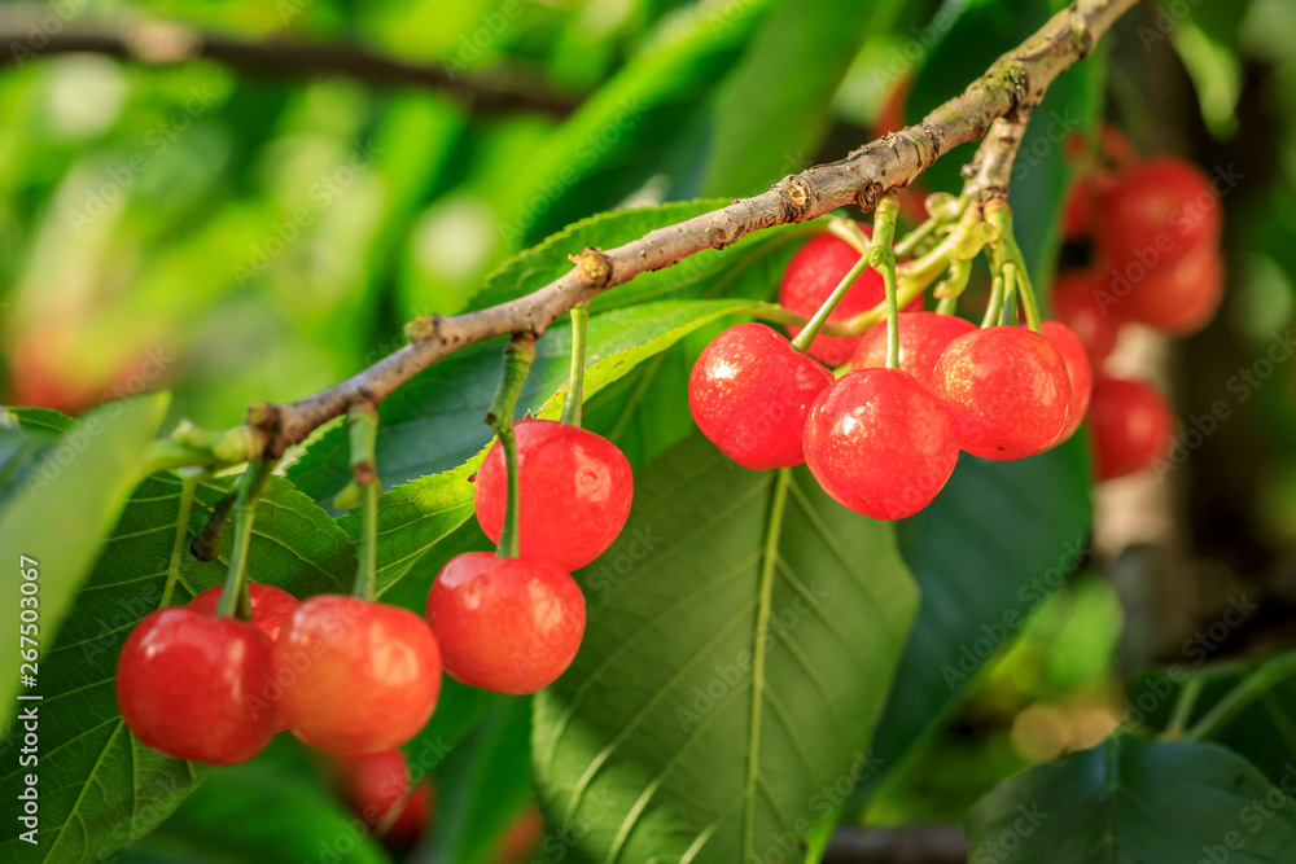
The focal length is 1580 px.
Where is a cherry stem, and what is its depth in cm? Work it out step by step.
Position in the image: (504, 429)
Endpoints: (504, 556), (515, 333)
Size in the image = √((515 − 504)² + (556 − 333)²) = 223 px
Real size ≈ 2.9 cm
Distance from the camera = focal length × real size / size in the image = 1580 × 2.9 / 223 = 20.5 cm
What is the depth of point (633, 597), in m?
0.296
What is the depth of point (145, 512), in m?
0.216
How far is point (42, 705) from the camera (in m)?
0.221
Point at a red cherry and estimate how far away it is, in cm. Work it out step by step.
Position in the image: (355, 674)
Endpoints: (271, 654), (438, 693)
Size in the image = √((438 − 271)² + (693 − 654)²) = 171 px
Real size ≈ 2.1 cm
Distance from the camera = focal length × real size / size in the image = 1580 × 2.1 / 171 = 19.4 cm
